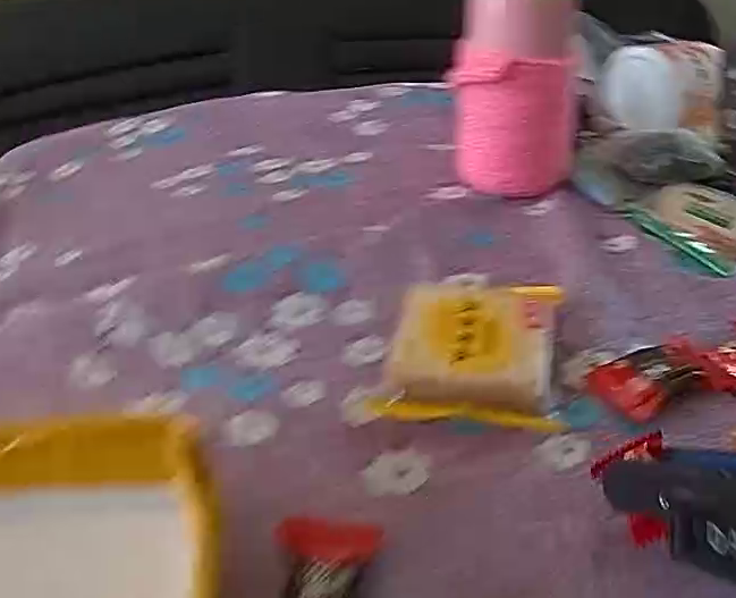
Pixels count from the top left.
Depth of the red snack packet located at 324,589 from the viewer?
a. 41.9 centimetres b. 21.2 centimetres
b.
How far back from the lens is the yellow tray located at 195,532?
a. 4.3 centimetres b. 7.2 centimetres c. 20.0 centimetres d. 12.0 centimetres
c.
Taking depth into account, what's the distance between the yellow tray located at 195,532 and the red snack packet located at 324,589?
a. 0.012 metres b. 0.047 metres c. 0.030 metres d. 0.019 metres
b.
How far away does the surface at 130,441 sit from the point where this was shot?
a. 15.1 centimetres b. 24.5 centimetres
b.
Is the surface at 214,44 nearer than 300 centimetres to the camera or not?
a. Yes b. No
a.
